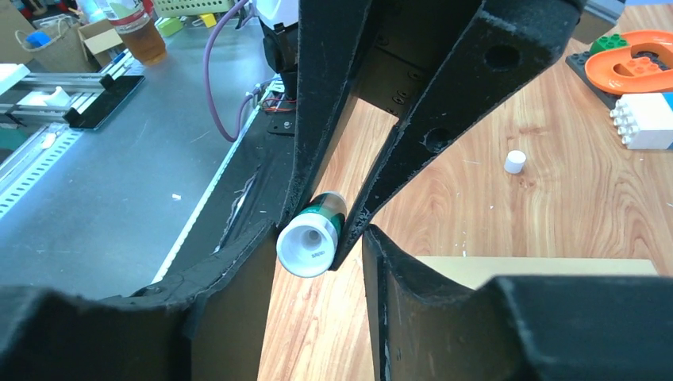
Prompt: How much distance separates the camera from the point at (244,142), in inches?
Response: 21.0 inches

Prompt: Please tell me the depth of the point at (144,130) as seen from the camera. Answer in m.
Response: 0.608 metres

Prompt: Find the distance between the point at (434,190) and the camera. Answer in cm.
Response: 41.9 centimetres

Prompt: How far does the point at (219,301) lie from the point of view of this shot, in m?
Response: 0.073 metres

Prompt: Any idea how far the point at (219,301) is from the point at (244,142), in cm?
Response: 48.5 centimetres

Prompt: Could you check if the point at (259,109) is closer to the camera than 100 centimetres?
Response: yes

